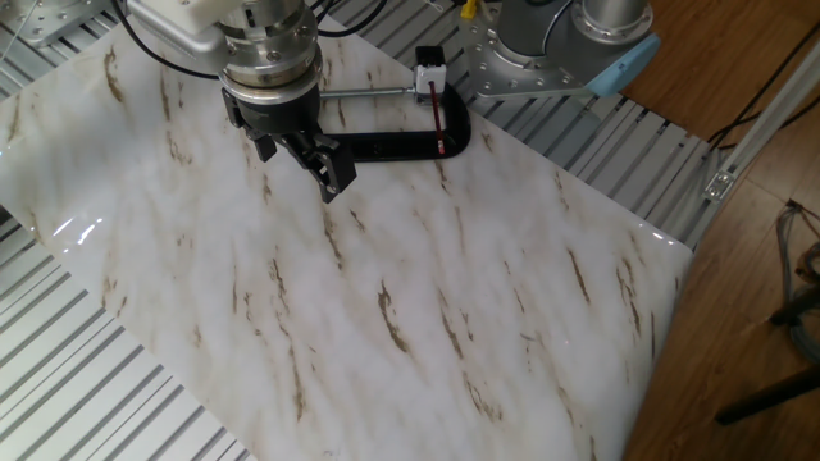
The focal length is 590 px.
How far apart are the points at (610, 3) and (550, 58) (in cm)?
16.6
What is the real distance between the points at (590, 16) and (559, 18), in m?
0.08
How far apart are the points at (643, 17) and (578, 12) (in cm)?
9.0
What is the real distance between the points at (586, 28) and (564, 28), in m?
0.06
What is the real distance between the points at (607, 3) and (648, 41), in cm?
10.6
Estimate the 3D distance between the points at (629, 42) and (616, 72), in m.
0.04
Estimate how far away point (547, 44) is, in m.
0.92
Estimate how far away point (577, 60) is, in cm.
89.2
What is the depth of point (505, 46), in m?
1.01
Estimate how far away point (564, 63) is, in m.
0.92
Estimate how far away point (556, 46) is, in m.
0.91
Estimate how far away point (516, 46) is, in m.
0.99
